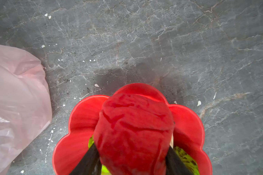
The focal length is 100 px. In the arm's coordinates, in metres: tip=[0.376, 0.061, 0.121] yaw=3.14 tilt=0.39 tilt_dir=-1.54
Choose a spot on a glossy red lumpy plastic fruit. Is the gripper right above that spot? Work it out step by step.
Glossy red lumpy plastic fruit: pixel (134, 127)
Going straight down, the gripper lands at: (131, 142)
Gap right in the image: about 0.003 m
Gap up in the image: about 0.024 m
Image right, in the arm's axes = (cos(yaw), sin(yaw)) = (cos(3.14), sin(3.14)) = (-1.000, 0.002)
Image up, in the arm's axes = (-sin(yaw), cos(yaw)) = (-0.002, -1.000)
Move = gap right * image right + gap up * image up = 0.003 * (-1.000, 0.002) + 0.024 * (-0.002, -1.000) = (-0.003, -0.024) m
Target = tip + move = (0.376, 0.061) + (-0.003, -0.024) = (0.373, 0.037) m
Distance to move = sqrt((-0.003)^2 + (-0.024)^2) = 0.024 m
Lined up (within 0.02 m)? 0.024 >= 0.02, so no
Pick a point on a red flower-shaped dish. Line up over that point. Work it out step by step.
Red flower-shaped dish: pixel (80, 116)
Going straight down, the gripper lands at: (131, 142)
Gap right in the image: about -0.083 m
Gap up in the image: about -0.004 m
Image right, in the arm's axes = (cos(yaw), sin(yaw)) = (cos(3.14), sin(3.14)) = (-1.000, 0.002)
Image up, in the arm's axes = (-sin(yaw), cos(yaw)) = (-0.002, -1.000)
Move = gap right * image right + gap up * image up = -0.083 * (-1.000, 0.002) + (-0.004) * (-0.002, -1.000) = (0.083, 0.004) m
Target = tip + move = (0.376, 0.061) + (0.083, 0.004) = (0.459, 0.065) m
Distance to move = sqrt(0.083^2 + 0.004^2) = 0.083 m
Lined up before moving (within 0.02 m)? 0.083 >= 0.02, so no
